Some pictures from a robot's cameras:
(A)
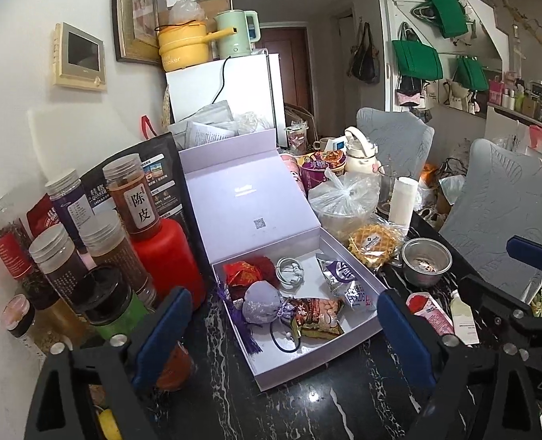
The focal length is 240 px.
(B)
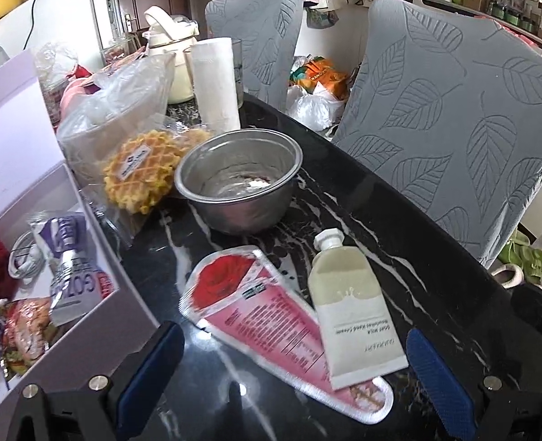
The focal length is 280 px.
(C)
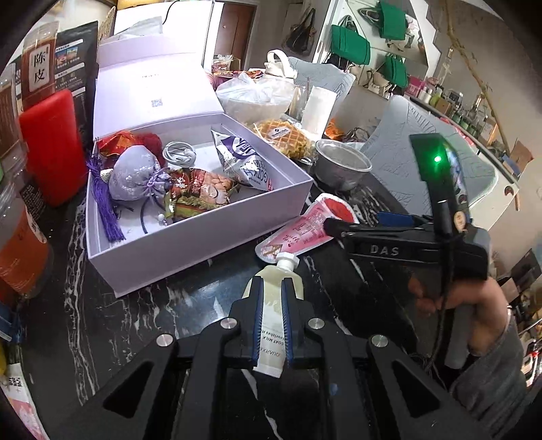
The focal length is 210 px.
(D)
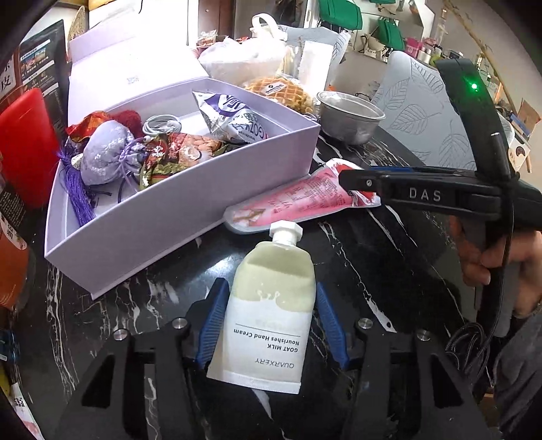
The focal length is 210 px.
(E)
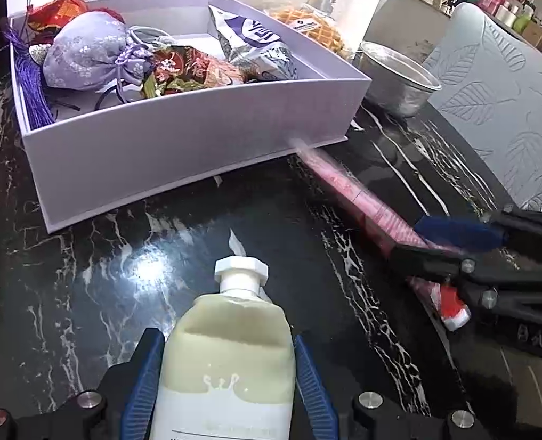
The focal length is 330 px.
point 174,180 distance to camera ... 6.7 in
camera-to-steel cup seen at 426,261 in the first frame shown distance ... 15.8 in
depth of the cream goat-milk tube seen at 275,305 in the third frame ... 5.4 in
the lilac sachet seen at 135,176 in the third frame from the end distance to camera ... 6.8 in
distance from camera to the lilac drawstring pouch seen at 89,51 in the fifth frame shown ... 6.4 in
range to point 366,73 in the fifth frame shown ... 11.8 in
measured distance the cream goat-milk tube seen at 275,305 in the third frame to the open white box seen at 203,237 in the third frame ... 3.2 in
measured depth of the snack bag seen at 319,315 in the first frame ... 12.5 in
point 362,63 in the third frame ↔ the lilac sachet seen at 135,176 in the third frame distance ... 84.4 in
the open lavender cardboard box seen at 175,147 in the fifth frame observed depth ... 6.0 in
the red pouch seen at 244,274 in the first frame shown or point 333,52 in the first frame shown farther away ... point 333,52 in the first frame shown
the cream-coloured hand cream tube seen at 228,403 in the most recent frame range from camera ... 3.7 in
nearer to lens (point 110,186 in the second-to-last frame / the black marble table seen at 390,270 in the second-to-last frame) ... the black marble table seen at 390,270 in the second-to-last frame
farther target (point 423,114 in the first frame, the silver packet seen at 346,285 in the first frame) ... point 423,114 in the first frame
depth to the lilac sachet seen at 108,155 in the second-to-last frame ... 5.1 in
